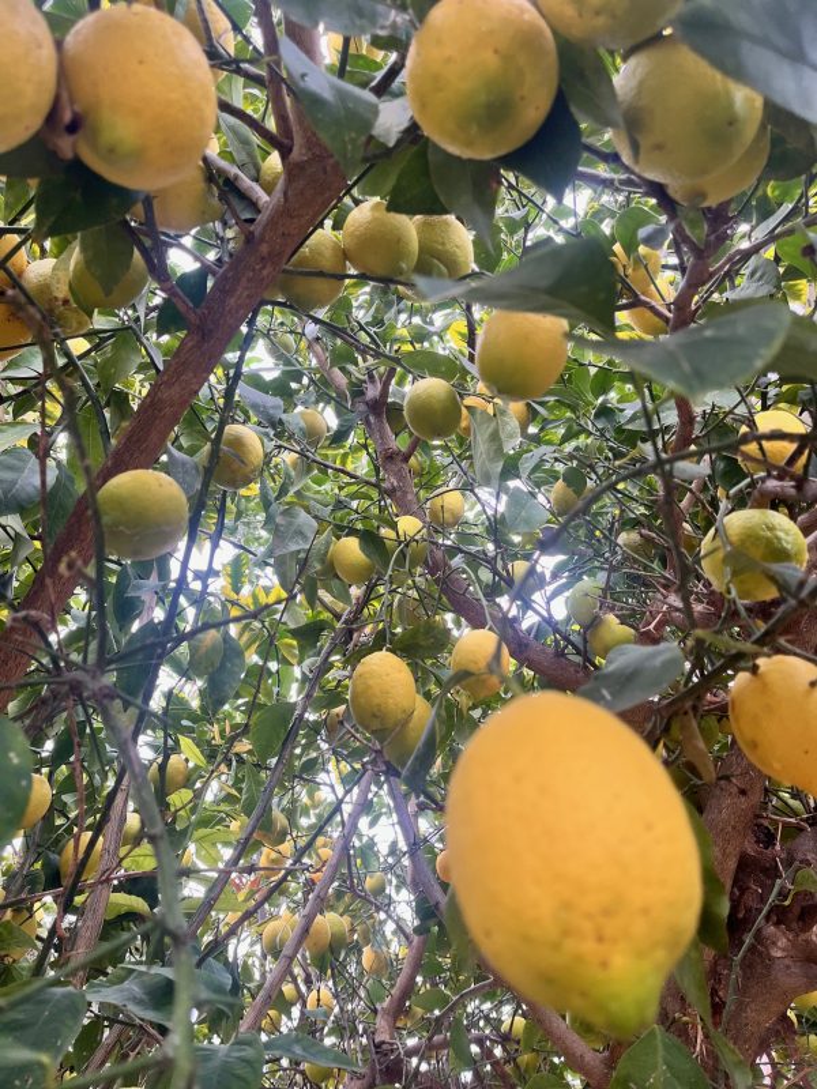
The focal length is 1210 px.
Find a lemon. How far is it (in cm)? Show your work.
Position in the image: (579, 862)
Endpoints: (522, 699), (628, 1036)
Size in the image = √((628 - 522)² + (1036 - 699)²) = 353 px
True size ≈ 9.2 cm
Depth = focal length · true size / size in the image = 1210 · 9.2 / 353 = 31.5 cm
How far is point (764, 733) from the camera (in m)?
0.445
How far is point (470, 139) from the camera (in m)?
0.446
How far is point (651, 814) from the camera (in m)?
0.317
